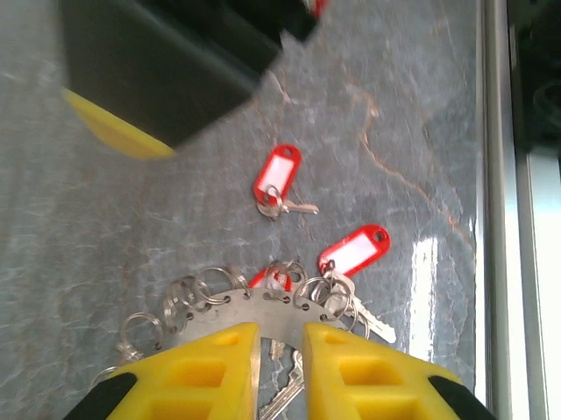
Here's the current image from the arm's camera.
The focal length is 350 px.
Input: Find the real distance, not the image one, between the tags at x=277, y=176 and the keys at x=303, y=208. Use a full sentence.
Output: The real-world distance between the tags at x=277, y=176 and the keys at x=303, y=208 is approximately 28 millimetres.
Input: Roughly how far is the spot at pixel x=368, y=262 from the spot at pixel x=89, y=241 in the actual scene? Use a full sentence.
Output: The Euclidean distance from the spot at pixel x=368, y=262 to the spot at pixel x=89, y=241 measures 175 millimetres.
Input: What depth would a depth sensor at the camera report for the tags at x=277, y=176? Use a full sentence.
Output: Seen from the camera, the tags at x=277, y=176 lie at a depth of 231 millimetres.
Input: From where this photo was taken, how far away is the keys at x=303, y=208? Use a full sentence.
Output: The distance from the camera to the keys at x=303, y=208 comes out to 225 millimetres.
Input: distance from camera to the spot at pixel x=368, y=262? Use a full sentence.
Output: The spot at pixel x=368, y=262 appears at a camera distance of 211 millimetres.
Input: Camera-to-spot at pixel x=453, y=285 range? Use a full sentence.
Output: In this image, the depth of the spot at pixel x=453, y=285 is roughly 207 millimetres.
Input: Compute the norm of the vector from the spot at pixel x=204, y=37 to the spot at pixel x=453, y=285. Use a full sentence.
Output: The spot at pixel x=204, y=37 and the spot at pixel x=453, y=285 sit about 193 millimetres from each other.
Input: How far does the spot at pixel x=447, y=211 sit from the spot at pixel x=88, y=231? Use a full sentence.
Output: The real-world distance between the spot at pixel x=88, y=231 and the spot at pixel x=447, y=211 is approximately 233 millimetres.
